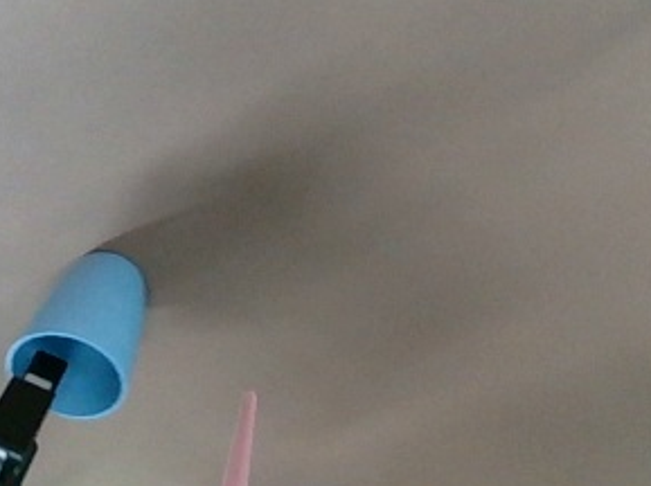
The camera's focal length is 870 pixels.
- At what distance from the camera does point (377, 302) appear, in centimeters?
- Approximately 62.1 cm.
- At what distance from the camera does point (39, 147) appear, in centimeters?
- Approximately 56.7 cm.
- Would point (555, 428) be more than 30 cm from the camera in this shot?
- Yep.
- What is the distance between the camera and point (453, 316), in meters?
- Approximately 0.622 m.
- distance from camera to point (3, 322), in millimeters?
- Approximately 663 mm.
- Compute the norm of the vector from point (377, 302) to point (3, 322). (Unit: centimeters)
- Approximately 29.1 cm.
